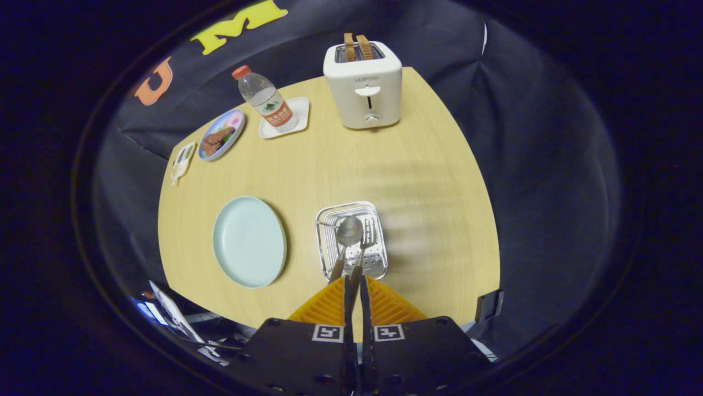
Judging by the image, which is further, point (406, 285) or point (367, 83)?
point (406, 285)

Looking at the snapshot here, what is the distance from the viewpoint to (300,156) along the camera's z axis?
0.35m

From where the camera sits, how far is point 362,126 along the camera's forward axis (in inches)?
12.79

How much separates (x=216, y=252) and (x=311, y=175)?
11.89 inches

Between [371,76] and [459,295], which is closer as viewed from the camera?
[371,76]

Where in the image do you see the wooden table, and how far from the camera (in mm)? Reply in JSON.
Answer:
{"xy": [428, 182], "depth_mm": 301}

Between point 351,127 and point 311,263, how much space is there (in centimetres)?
30.9

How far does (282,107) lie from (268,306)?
18.63 inches

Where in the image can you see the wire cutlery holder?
(375, 262)

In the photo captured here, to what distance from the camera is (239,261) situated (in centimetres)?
29.6

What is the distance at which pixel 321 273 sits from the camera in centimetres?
27.9

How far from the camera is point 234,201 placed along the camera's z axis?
0.31 meters

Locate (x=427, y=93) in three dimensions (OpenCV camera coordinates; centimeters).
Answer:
(19.2, -33.5, 36.3)

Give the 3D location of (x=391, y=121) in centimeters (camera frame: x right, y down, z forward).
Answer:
(6.9, -18.4, 31.6)

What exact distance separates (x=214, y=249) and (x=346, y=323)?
1.268ft

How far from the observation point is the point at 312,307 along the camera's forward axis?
0.275 ft

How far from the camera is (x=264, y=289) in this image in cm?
27.9

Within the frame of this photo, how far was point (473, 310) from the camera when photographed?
8.40 inches

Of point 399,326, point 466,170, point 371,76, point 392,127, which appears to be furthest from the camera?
point 392,127
